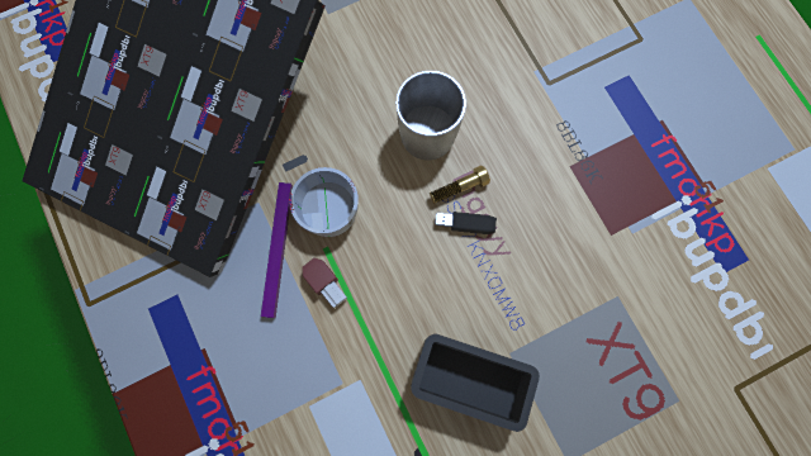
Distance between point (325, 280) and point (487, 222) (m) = 0.125 m
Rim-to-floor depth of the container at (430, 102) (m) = 0.050 m
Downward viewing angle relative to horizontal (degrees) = 77 degrees
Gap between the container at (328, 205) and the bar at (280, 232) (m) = 0.007 m
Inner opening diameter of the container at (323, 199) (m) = 0.043 m
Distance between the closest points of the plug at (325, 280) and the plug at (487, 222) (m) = 0.082 m
